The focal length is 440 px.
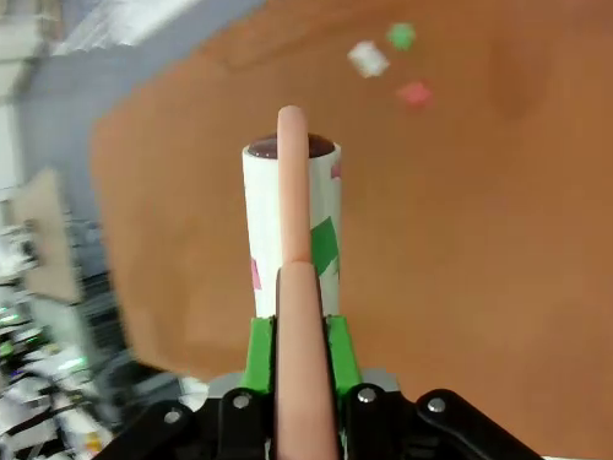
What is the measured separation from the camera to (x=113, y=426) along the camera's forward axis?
1.816 metres

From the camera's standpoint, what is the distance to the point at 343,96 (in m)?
0.492

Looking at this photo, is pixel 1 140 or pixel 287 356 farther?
pixel 1 140

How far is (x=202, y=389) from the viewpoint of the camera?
1.022m

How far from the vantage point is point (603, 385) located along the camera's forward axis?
0.355 metres

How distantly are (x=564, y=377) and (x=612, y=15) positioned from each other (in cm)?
35.1

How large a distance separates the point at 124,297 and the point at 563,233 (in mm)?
946

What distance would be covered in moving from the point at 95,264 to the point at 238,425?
2.438 meters

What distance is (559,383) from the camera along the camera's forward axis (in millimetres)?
387

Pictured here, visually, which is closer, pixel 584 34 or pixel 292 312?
pixel 292 312

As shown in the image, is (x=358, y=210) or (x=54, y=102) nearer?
(x=358, y=210)

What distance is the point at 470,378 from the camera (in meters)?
0.457

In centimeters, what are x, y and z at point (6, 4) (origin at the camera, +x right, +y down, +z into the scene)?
(-313.5, -239.2, 344.9)

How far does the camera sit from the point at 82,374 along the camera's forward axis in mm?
1757

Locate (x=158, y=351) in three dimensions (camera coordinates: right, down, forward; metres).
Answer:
(-0.334, 0.272, 0.936)

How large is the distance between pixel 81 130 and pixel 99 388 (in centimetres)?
242.8

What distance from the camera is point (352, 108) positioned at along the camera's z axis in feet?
1.603

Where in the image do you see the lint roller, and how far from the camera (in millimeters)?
(291, 222), 171 millimeters
